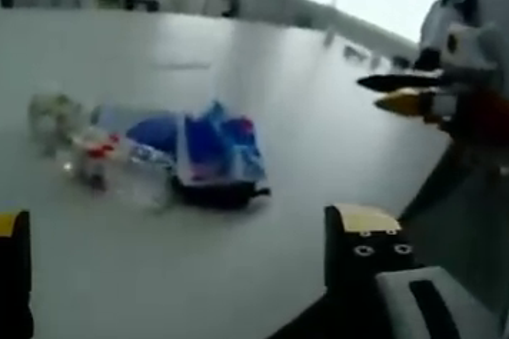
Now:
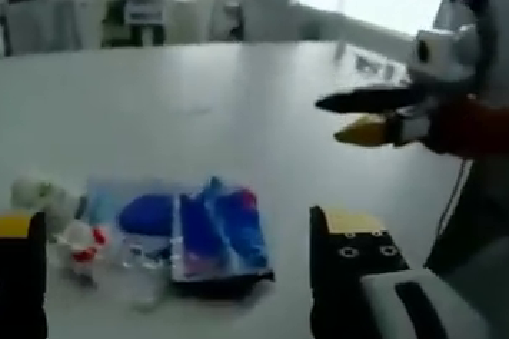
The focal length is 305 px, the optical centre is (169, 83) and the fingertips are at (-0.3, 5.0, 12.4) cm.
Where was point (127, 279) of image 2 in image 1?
[136, 183]
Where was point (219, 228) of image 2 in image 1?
[221, 142]
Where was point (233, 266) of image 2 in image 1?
[235, 172]
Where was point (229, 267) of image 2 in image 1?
[232, 173]
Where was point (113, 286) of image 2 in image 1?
[122, 189]
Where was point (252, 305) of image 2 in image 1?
[251, 215]
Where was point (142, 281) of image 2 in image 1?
[149, 186]
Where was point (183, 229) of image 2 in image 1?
[188, 142]
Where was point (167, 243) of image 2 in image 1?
[173, 154]
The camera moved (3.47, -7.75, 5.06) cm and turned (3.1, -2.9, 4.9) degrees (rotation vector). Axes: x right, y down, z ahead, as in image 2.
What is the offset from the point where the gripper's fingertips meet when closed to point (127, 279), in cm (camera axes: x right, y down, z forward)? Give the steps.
Same point in image 1: (136, 183)
Lens distortion: too large to triangulate
Estimated depth ≈ 26.1 cm
Right of the camera ≈ -4.2 cm
Down from the camera ≈ 19.9 cm
From the fingertips = (right, down, depth) − fingertips = (-4.2, 19.9, 26.1) − (-0.3, 5.0, 12.4) = (-3.9, 14.9, 13.7) cm
Is that point where the fingertips would close? no
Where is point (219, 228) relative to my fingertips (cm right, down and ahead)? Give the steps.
Same point in image 1: (221, 142)
Lens distortion: too large to triangulate
Estimated depth ≈ 30.1 cm
Right of the camera ≈ 5.4 cm
Down from the camera ≈ 15.6 cm
From the fingertips = (right, down, depth) − fingertips = (5.4, 15.6, 30.1) − (-0.3, 5.0, 12.4) = (5.7, 10.6, 17.7) cm
Is that point where the fingertips would close? no
